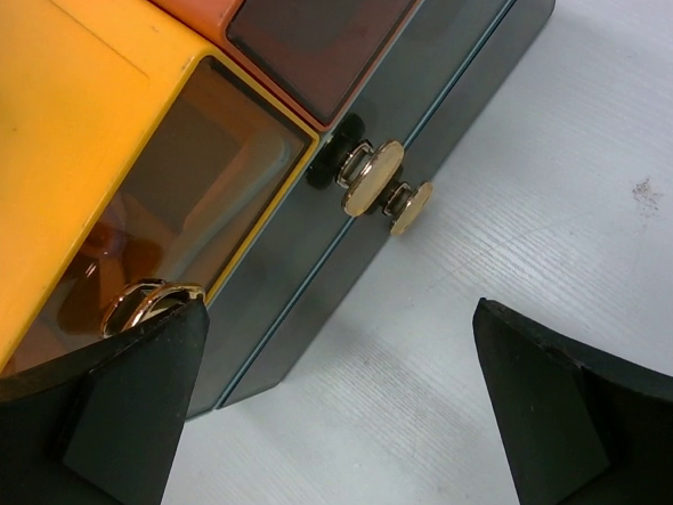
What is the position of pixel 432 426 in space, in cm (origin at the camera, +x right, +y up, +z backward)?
(6.4, -11.6, -30.0)

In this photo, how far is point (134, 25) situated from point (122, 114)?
0.023m

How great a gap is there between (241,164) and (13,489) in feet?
0.318

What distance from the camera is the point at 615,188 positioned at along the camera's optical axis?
10.84 inches

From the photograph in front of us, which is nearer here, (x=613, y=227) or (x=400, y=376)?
(x=613, y=227)

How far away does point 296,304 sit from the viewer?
0.255 meters

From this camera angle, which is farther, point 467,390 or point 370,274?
point 370,274

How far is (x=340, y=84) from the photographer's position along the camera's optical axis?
0.501ft

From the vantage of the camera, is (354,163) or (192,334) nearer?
(192,334)

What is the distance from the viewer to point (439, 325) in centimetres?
30.5

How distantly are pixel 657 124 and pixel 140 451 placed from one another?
0.319 m

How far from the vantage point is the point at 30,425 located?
0.067 meters

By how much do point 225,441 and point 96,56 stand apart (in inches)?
12.22

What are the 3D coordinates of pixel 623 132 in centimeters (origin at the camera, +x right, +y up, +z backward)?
(17.9, 7.5, -27.7)

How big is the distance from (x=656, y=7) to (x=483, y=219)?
169mm

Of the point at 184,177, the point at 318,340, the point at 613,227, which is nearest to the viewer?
the point at 184,177

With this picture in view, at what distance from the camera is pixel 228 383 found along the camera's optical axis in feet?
0.818

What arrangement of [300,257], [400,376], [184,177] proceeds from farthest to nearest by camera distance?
[400,376] > [300,257] > [184,177]

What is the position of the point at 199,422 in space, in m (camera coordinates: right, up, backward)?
(-0.111, -0.137, -0.363)

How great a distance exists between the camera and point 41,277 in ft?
0.373

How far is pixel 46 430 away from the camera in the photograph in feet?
0.232

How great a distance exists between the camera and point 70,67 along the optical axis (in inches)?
4.74

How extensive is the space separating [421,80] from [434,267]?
143 mm
